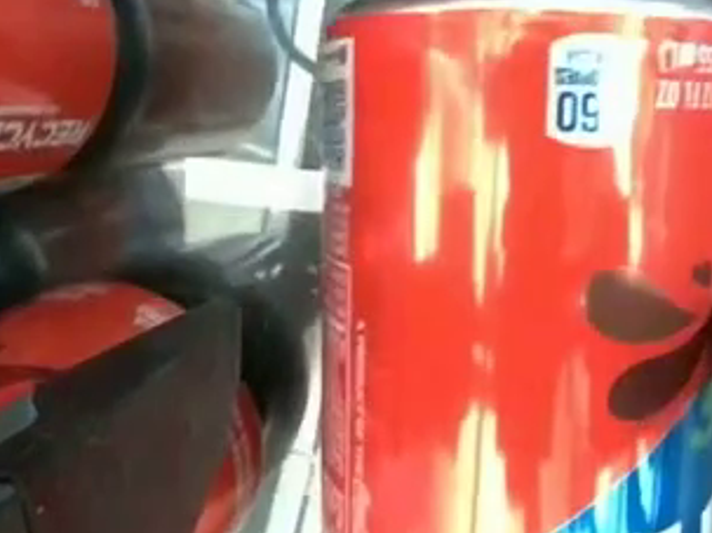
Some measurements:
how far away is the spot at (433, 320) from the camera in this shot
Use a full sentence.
Along the camera's viewing axis, the spot at (433, 320) is 88 mm out.
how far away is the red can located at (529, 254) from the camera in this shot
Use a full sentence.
Along the camera's viewing axis, the red can located at (529, 254) is 83 mm out.
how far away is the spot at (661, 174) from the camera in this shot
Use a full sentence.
Along the camera's viewing axis, the spot at (661, 174) is 82 mm out.
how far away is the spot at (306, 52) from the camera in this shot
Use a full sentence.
Along the camera's viewing axis, the spot at (306, 52) is 138 mm out.
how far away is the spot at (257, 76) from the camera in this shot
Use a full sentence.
Along the camera's viewing axis, the spot at (257, 76) is 141 mm out.
